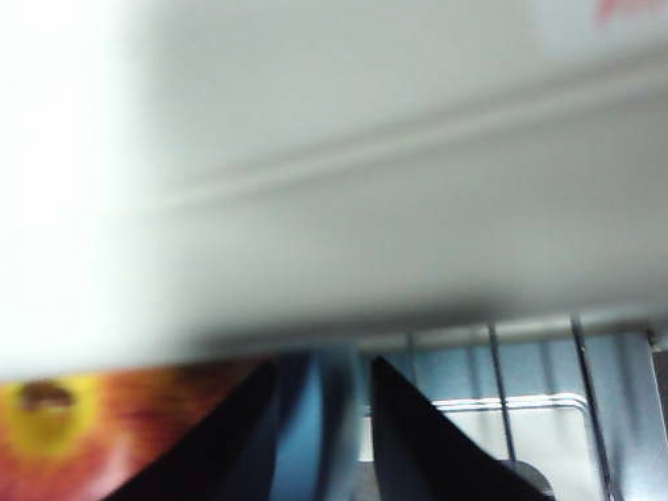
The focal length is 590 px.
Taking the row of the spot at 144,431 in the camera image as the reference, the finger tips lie above it.
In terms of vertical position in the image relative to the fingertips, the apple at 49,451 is further down.
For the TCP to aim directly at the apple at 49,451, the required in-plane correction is 0.062 m to the left and 0.021 m down.
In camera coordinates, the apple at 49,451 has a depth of 0.134 m.
